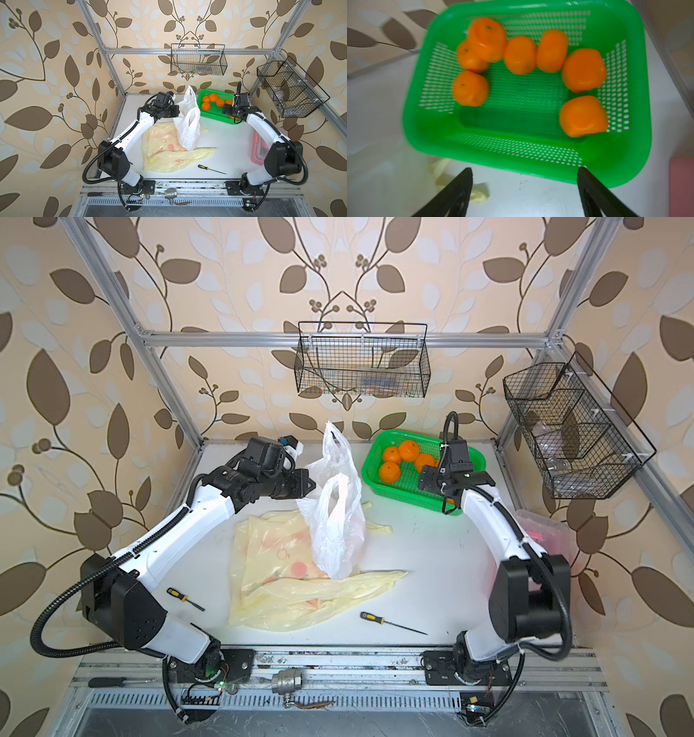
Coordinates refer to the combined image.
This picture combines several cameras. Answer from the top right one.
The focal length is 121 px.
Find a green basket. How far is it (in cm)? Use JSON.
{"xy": [525, 146], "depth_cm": 22.5}
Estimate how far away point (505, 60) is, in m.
0.255
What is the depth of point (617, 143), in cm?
17.2
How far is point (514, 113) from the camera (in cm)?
28.2
